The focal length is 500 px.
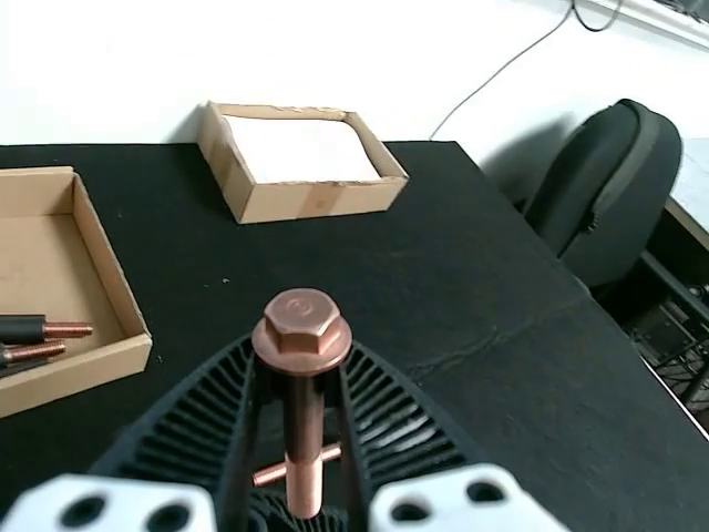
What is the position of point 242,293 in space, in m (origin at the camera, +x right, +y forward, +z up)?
(-0.080, 0.397, -0.026)

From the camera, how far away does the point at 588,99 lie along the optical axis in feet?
2.864

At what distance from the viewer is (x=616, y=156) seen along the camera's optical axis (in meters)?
0.832

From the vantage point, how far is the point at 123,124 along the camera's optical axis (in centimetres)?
41.5

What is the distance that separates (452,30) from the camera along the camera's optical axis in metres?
0.548

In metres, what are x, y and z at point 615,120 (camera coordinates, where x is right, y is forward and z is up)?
(0.437, 0.812, 0.224)

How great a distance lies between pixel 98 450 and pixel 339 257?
25.5 cm

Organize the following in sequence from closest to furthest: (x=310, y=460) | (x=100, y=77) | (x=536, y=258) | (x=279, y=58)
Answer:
(x=310, y=460) → (x=100, y=77) → (x=279, y=58) → (x=536, y=258)

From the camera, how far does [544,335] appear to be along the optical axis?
0.536 metres

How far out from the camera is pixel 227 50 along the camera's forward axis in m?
0.412

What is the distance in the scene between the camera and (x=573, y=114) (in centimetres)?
88.6

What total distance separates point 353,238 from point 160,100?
0.698 feet

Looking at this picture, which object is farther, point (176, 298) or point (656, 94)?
point (656, 94)

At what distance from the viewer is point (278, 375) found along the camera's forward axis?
10.9cm

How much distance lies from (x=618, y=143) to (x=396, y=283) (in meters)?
0.559

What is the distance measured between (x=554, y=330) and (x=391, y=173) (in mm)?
247

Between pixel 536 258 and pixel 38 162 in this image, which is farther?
pixel 536 258

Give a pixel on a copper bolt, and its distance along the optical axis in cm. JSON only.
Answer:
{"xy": [302, 329], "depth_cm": 10.3}
